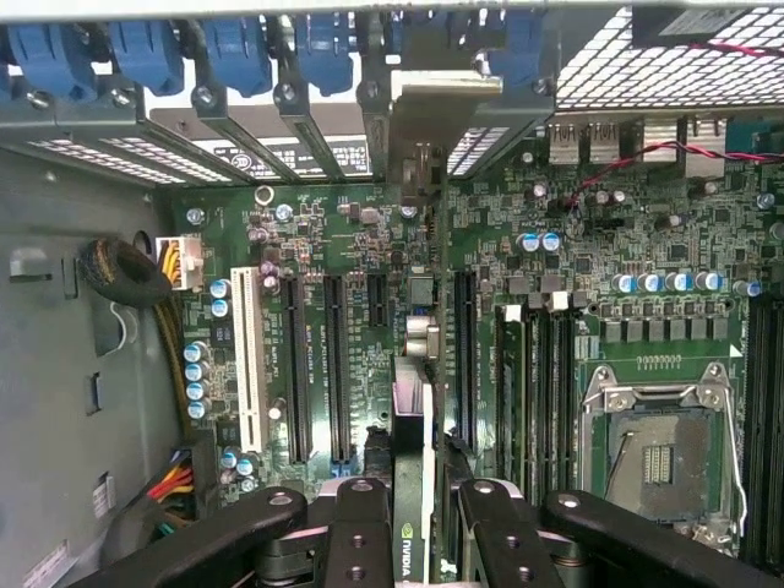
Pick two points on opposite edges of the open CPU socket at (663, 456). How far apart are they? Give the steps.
Real size ≈ 7.5 cm
Opposite edges: (582, 460), (737, 454)
Apparent size = sqrt((737 - 582)^2 + (460 - 454)^2) = 155 px
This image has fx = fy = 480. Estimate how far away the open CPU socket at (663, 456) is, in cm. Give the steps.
Distance = focal length * real size / apparent size = 480 * 7.5 / 155 = 23.2 cm
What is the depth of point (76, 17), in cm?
7.6
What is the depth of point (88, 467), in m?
0.169
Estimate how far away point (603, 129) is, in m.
0.206
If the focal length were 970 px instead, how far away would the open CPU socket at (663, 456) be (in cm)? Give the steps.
Distance = focal length * real size / apparent size = 970 * 7.5 / 155 = 46.9 cm
